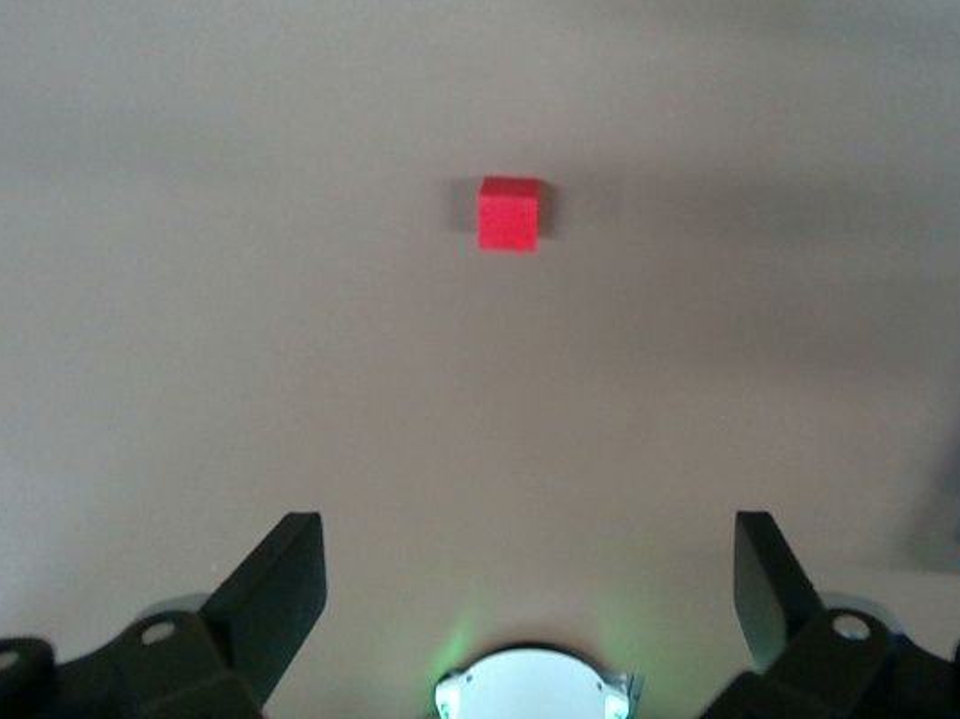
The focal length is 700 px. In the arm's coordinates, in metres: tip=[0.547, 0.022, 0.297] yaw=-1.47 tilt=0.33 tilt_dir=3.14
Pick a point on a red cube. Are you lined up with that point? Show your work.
Red cube: at (507, 200)
Spot straight below the gripper: (572, 198)
Gap right in the image ≈ -0.036 m
Gap up in the image ≈ 0.010 m
Image right, in the arm's axes = (cos(yaw), sin(yaw)) = (cos(-1.47), sin(-1.47)) = (0.101, -0.995)
Image up, in the arm's axes = (-sin(yaw), cos(yaw)) = (0.995, 0.101)
Move = gap right × image right + gap up × image up = -0.036 × (0.101, -0.995) + 0.010 × (0.995, 0.101) = (0.006, 0.037) m
Target = tip + move = (0.547, 0.022) + (0.006, 0.037) = (0.553, 0.059) m
Distance to move = √(0.006² + 0.037²) = 0.037 m
Lined up (within 0.02 m)? 0.037 ≥ 0.02, so no
